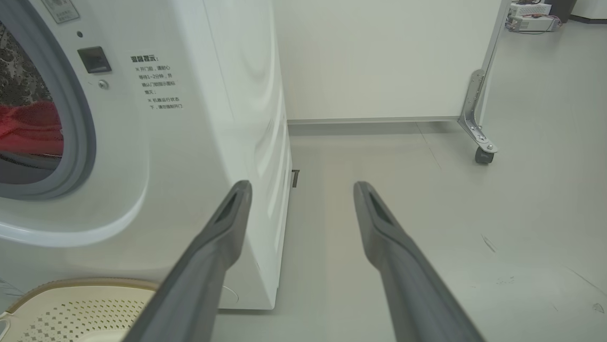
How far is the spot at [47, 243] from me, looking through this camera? Its depth is about 35.1 cm.
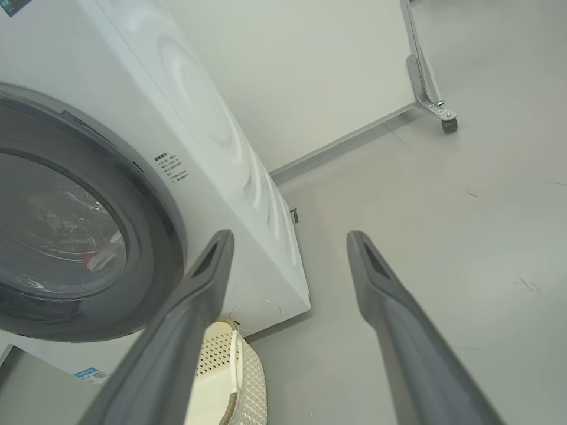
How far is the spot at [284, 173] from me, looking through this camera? Its depth is about 119.3 cm.
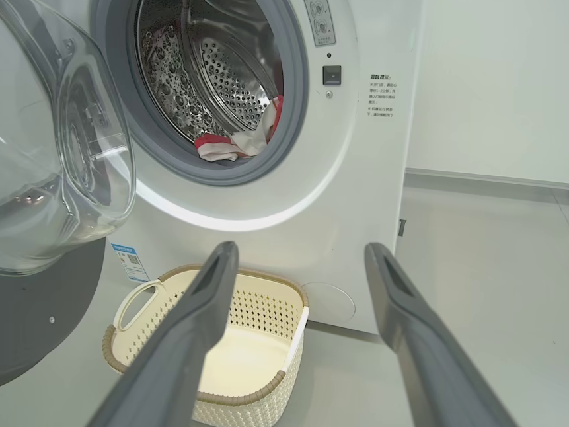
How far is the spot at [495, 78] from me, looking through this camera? Its depth is about 78.7 cm.
